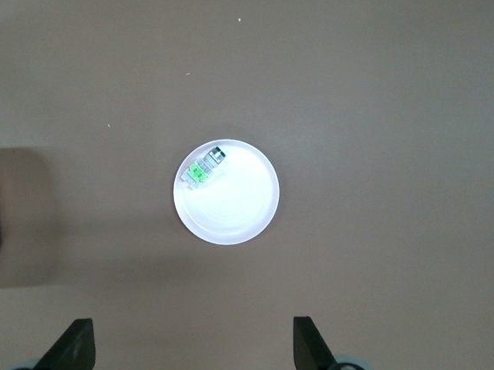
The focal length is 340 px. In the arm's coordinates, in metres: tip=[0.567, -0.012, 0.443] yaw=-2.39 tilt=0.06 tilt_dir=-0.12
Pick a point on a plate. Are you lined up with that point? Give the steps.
Plate: at (228, 210)
Spot straight below the gripper: (218, 217)
Error right in the image ~ 0.019 m
Error up in the image ~ 0.013 m
Image right, in the arm's axes = (cos(yaw), sin(yaw)) = (cos(-2.39), sin(-2.39)) = (-0.731, -0.683)
Image up, in the arm's axes = (-sin(yaw), cos(yaw)) = (0.683, -0.731)
Move = error right * image right + error up * image up = 0.019 * (-0.731, -0.683) + 0.013 * (0.683, -0.731) = (-0.005, -0.022) m
Target = tip + move = (0.567, -0.012) + (-0.005, -0.022) = (0.562, -0.034) m
Length of the move = sqrt((-0.005)**2 + (-0.022)**2) = 0.023 m
Lined up (within 0.02 m)? 0.023 >= 0.02, so no
